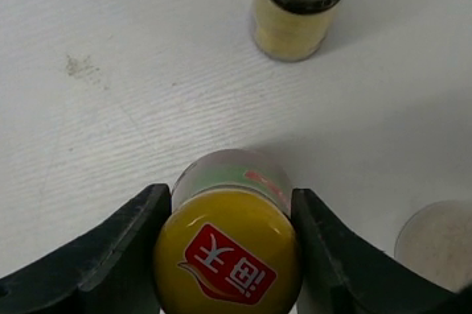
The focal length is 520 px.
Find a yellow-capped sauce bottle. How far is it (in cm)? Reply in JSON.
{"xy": [225, 250], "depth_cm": 10.7}
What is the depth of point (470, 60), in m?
0.295
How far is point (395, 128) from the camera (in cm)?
29.5
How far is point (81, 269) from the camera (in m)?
0.086
